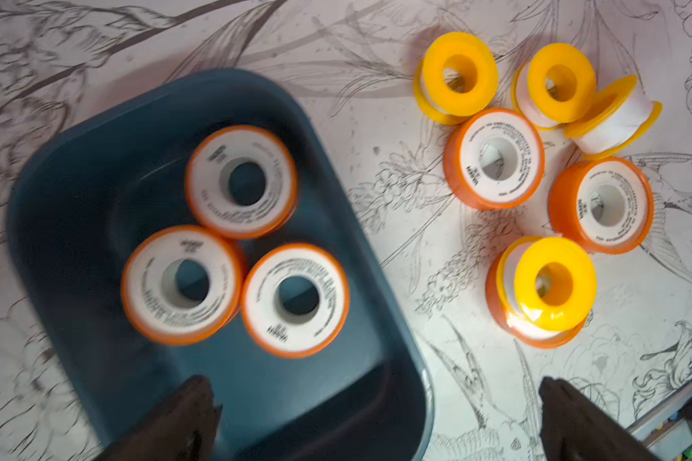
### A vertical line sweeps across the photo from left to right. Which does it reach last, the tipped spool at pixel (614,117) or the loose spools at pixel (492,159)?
the tipped spool

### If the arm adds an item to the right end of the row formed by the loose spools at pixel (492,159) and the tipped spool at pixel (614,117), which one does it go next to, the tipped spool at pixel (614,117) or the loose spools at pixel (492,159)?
the tipped spool

